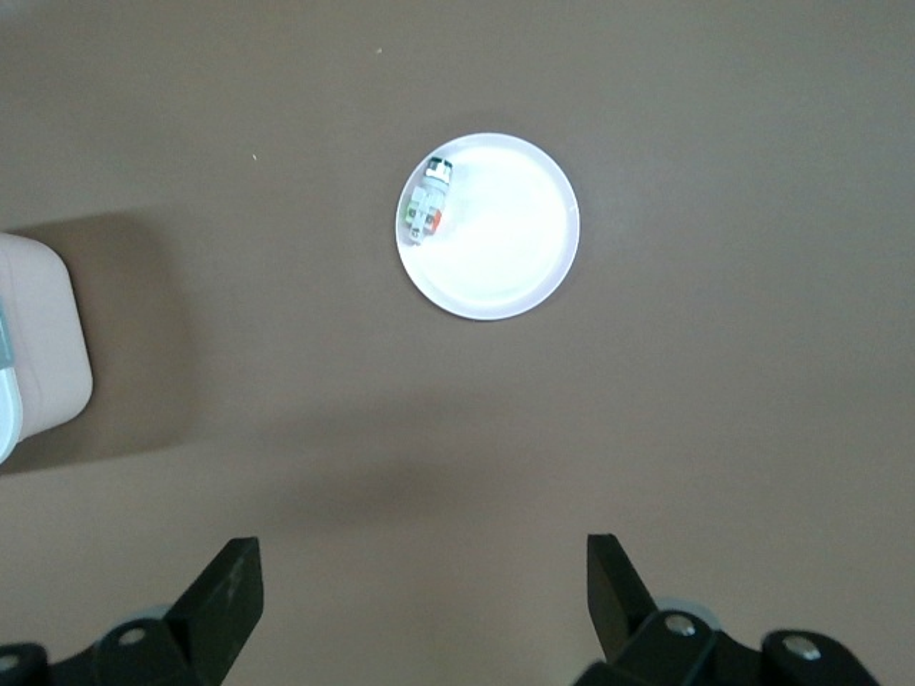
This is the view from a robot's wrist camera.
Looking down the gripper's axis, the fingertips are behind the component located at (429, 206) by 39 cm.
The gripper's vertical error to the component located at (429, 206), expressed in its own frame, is 15 cm up.
